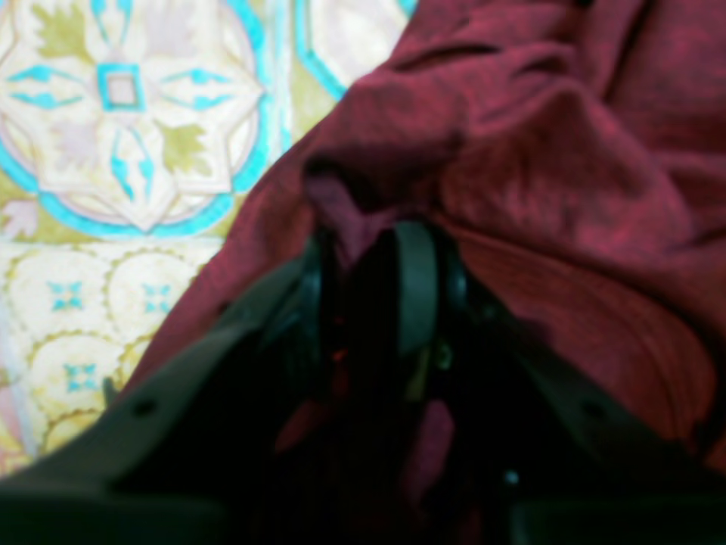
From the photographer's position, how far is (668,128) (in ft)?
0.381

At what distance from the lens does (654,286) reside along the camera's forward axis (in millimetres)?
120

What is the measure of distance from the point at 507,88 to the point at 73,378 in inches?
6.42

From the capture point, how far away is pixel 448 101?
10.9 cm

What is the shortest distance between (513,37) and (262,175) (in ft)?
0.263

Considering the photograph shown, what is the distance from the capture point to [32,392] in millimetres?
140

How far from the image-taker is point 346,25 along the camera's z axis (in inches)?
4.71

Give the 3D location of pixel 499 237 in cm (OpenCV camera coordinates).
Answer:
(4.1, -1.1, 12.2)

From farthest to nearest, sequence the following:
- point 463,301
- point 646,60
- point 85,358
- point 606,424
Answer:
point 85,358, point 646,60, point 463,301, point 606,424

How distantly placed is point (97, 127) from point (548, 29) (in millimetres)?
131

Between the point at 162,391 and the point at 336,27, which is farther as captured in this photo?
the point at 336,27

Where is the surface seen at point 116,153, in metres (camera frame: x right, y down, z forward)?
(-0.073, -0.035, 0.125)

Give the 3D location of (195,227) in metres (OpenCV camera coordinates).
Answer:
(-0.052, -0.014, 0.130)

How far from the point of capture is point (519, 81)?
110 millimetres

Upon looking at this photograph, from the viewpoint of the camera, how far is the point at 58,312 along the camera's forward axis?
0.443 feet

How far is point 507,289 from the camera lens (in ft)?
0.400

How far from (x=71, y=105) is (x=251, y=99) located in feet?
0.169

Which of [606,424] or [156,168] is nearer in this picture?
[606,424]

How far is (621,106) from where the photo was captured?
0.116 meters

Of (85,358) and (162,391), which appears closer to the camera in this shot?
(162,391)

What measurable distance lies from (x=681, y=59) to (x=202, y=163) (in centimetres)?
14.1

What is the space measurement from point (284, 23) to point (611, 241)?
0.115 m

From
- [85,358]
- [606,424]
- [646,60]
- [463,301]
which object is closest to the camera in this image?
[606,424]
